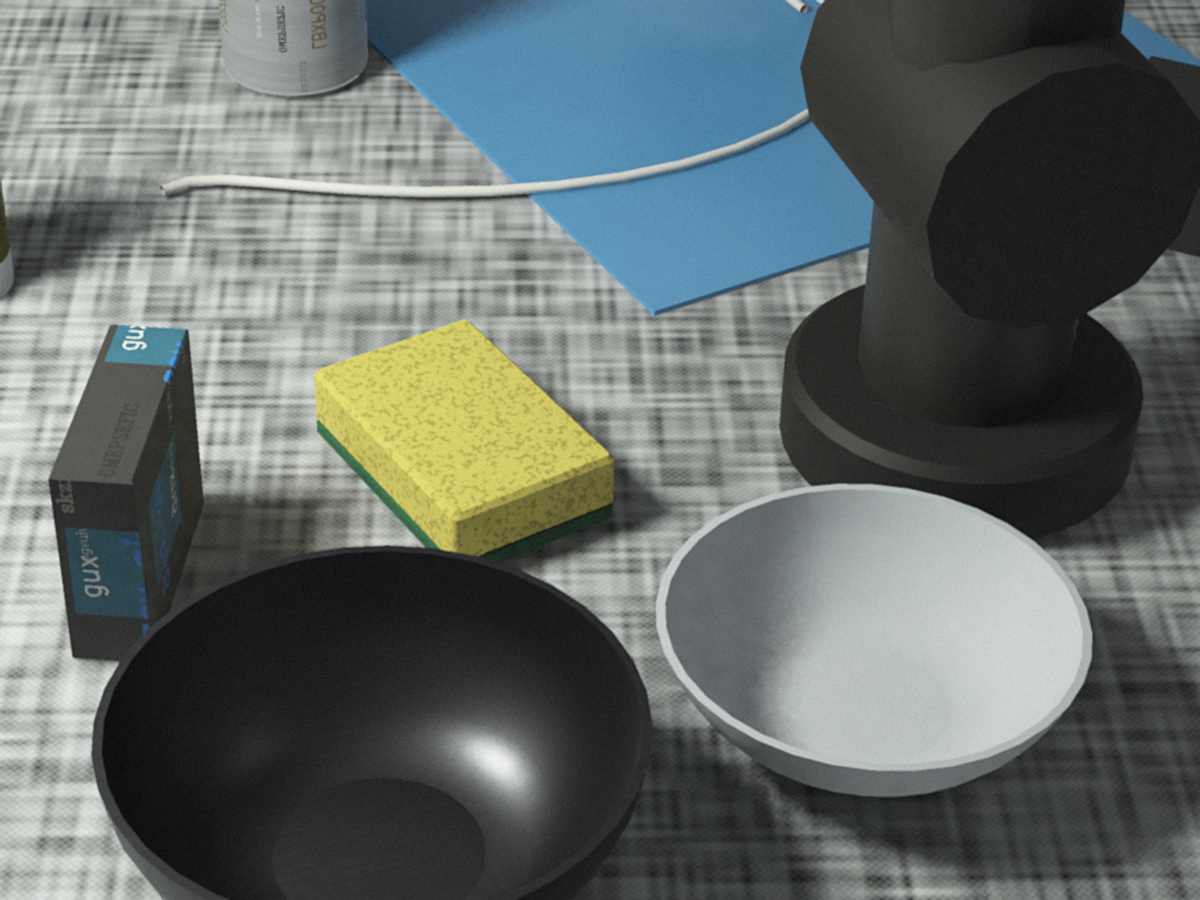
### does the sponge at [464, 444] exceed 200 centimetres in distance from the camera
A. Yes
B. No
B.

### From the viewpoint of this shot, is the bowl at [872, 637] under 36 centimetres away?
A. No
B. Yes
A.

### What's the distance to the spot at pixel [84, 163] from the camera position?
A. 180 centimetres
B. 114 centimetres
B.

### Estimate depth: the spot at pixel [259, 753].
A. 156 centimetres
B. 84 centimetres
C. 45 centimetres
D. 24 centimetres
B.

